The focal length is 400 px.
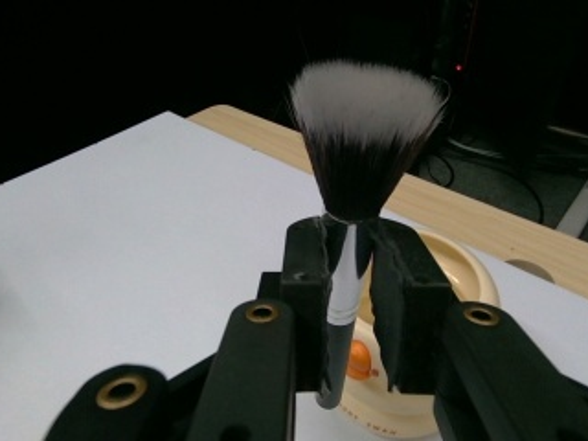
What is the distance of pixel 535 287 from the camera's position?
12.61 inches

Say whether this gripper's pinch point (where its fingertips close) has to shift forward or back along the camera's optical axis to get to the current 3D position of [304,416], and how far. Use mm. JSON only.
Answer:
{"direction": "forward", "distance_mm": 149}

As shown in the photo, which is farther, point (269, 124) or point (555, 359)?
point (269, 124)

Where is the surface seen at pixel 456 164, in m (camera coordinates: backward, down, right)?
(-1.619, -0.231, 0.671)

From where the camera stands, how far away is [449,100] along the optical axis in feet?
5.051

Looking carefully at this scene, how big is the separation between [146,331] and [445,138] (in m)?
1.600

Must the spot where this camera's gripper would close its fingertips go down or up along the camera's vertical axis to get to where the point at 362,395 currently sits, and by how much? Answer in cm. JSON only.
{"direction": "down", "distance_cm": 9.1}

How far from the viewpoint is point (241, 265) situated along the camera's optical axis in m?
0.370

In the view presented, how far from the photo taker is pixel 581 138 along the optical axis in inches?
62.00

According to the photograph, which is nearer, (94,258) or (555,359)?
(555,359)

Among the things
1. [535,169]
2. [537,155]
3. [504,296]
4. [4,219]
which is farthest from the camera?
[535,169]

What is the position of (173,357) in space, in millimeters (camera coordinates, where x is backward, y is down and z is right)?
(-305, 104, -91)

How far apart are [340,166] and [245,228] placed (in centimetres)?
33.6

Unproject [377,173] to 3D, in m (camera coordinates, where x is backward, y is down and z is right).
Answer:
(-0.078, -0.009, 0.016)

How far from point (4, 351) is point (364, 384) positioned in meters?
0.292

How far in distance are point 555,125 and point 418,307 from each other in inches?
75.14

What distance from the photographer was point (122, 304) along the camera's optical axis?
0.350 m

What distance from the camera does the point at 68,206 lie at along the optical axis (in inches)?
18.38

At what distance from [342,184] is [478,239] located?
14.32 inches

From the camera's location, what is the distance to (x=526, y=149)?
1436 mm

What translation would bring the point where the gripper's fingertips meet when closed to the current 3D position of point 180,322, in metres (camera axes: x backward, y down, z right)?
(-0.217, 0.077, -0.105)

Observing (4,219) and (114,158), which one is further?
(114,158)

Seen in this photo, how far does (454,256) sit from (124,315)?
0.877 feet

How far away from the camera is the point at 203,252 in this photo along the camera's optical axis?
38.8 cm

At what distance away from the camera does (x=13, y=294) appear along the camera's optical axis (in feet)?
1.219

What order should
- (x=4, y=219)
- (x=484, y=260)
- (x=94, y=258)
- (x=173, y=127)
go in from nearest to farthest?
(x=484, y=260)
(x=94, y=258)
(x=4, y=219)
(x=173, y=127)

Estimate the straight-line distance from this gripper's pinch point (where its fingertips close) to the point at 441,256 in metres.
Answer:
0.156
